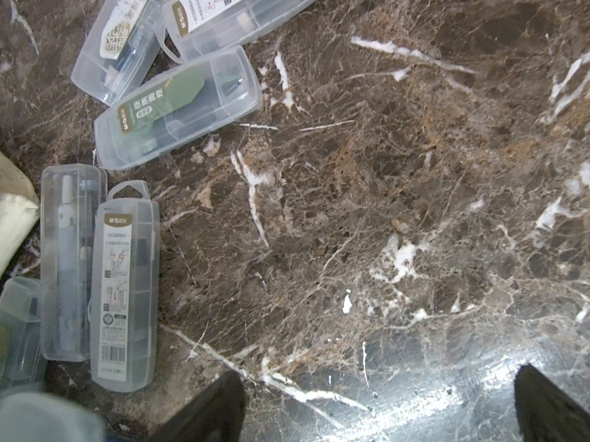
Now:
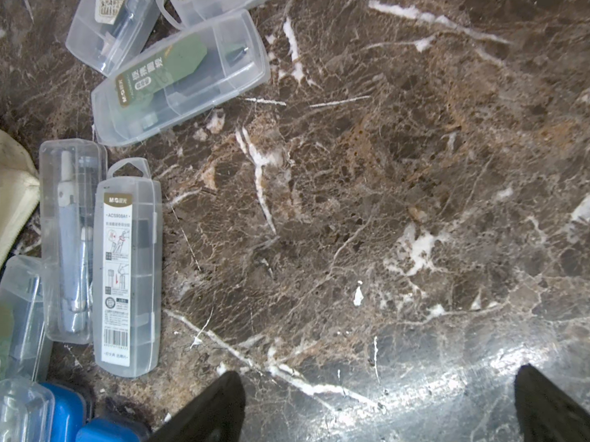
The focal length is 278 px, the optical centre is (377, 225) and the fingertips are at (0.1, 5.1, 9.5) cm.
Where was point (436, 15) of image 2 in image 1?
[410, 49]
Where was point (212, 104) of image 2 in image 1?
[209, 130]
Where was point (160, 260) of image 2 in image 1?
[157, 277]
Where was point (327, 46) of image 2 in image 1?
[314, 77]
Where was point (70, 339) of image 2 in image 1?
[66, 357]
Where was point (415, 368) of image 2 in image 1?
[402, 370]
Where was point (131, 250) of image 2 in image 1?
[130, 268]
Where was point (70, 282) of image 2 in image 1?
[68, 300]
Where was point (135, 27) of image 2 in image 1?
[137, 61]
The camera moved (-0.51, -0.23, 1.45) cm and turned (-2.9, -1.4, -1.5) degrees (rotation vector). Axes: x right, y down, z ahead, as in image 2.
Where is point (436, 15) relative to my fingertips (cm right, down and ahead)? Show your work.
In image 1: (410, 49)
Lens distortion: small
Without the rotation = (410, 49) rotated by (2.9, 1.4, 1.5) degrees = (423, 29)
Parallax in y = 29 - 15 = 14 px
Pixels from centre = 29 - 225 = -196 px
Depth = (focal length * move down - pixels from centre * move ahead) / parallax = (278 * (-0.23) - (-196) * 1.45) / 14 = (-63.94 - (-284.2)) / 14 = 220.26 / 14 = 15.7 cm
Right of the camera ~ 3.3 cm
Down from the camera ~ -11.1 cm
Offset = (right, down, depth) - fingertips = (3.3, -11.1, 15.7) - (0.1, 5.1, 9.5) = (3.2, -16.2, 6.2) cm
Between the fingers? no
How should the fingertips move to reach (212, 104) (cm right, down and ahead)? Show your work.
In image 1: (209, 130)
Lens distortion: small
Without the rotation = (209, 130) rotated by (2.9, 1.4, 1.5) degrees = (218, 111)
Parallax in y = 111 - 104 = 7 px, too small to triangulate
Estimated depth ~ 18.2 cm
Right of the camera ~ -10.8 cm
Down from the camera ~ -7.4 cm
Offset = (right, down, depth) - fingertips = (-10.8, -7.4, 18.2) - (0.1, 5.1, 9.5) = (-10.9, -12.5, 8.7) cm
Between the fingers? no
